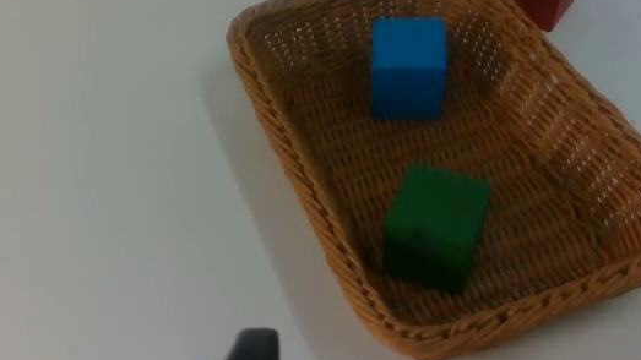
the blue cube at pixel (409, 45) real-world length = 0.07 m
the green cube at pixel (434, 219) compared to the blue cube at pixel (409, 45), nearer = the green cube
the basket at pixel (586, 221) distance from lens = 0.47 m
true width of the blue cube at pixel (409, 45) = 0.05 m
